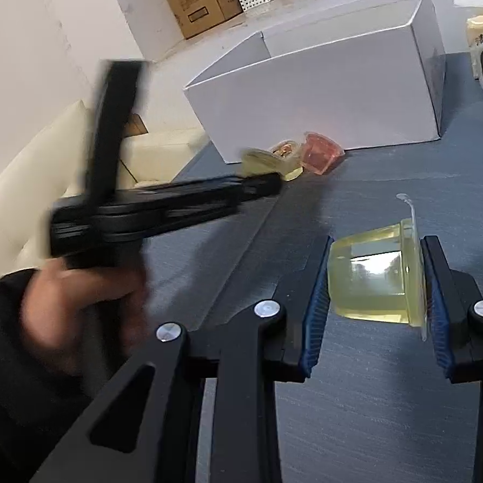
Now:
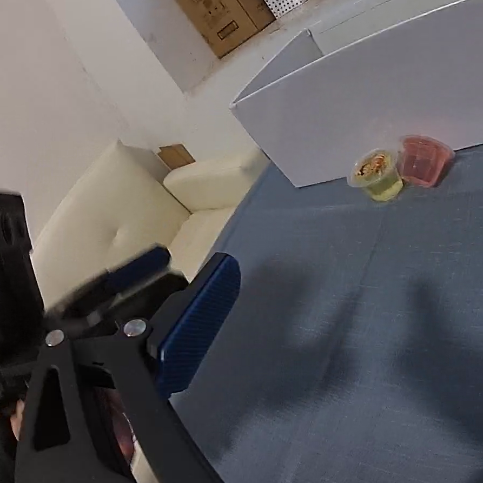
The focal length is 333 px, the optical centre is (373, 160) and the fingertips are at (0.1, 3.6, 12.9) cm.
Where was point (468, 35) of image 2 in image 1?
[363, 61]
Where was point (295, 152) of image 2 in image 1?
[229, 135]
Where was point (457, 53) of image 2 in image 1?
[354, 73]
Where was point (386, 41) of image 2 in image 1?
[311, 56]
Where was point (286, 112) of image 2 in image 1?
[228, 102]
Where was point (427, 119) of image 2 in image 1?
[331, 119]
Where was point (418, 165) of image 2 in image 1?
[313, 156]
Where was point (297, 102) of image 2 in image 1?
[235, 93]
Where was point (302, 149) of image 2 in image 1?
[235, 133]
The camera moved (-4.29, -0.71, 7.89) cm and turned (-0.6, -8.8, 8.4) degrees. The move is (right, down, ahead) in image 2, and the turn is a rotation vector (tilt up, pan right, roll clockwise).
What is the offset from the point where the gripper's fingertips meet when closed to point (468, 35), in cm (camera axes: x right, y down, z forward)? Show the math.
Same point in image 1: (363, 61)
Lens distortion: too large to triangulate
Estimated depth ≈ 20.4 cm
Right of the camera ≈ 6.3 cm
Down from the camera ≈ -8.3 cm
Offset = (right, down, depth) - fingertips = (6.3, -8.3, 20.4) - (0.1, 3.6, 12.9) = (6.2, -11.9, 7.5) cm
If I closed now, would that point be between the fingertips? no
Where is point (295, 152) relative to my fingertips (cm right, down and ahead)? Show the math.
Same point in image 1: (229, 135)
Lens distortion: too large to triangulate
Estimated depth ≈ 32.4 cm
Right of the camera = (x - centre x) * depth / focal length = (295 - 373) * 32.4 / 333 = -7.6 cm
Down from the camera = (y - centre y) * depth / focal length = (152 - 160) * 32.4 / 333 = -0.8 cm
Offset = (right, down, depth) - fingertips = (-7.6, -0.8, 32.4) - (0.1, 3.6, 12.9) = (-7.7, -4.4, 19.5) cm
If I closed now, would that point be between the fingertips? no
